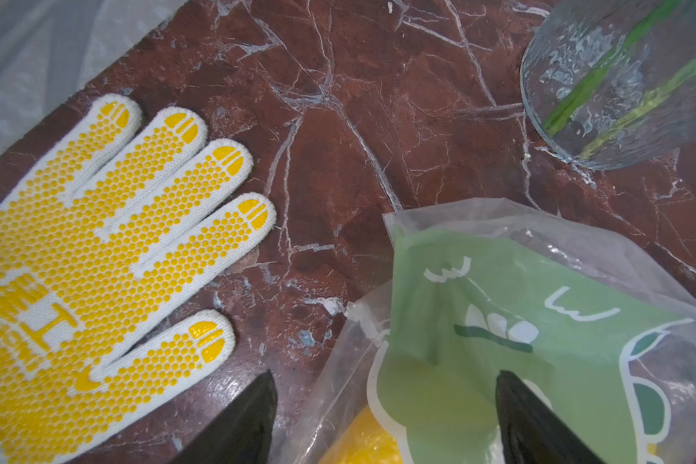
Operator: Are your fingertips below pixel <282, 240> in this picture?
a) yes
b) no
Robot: a
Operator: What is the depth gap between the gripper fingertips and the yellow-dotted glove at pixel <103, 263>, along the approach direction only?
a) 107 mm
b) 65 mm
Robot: b
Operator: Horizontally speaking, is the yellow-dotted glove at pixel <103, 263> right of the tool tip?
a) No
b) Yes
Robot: a
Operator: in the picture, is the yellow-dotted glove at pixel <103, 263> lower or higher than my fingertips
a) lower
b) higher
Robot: b
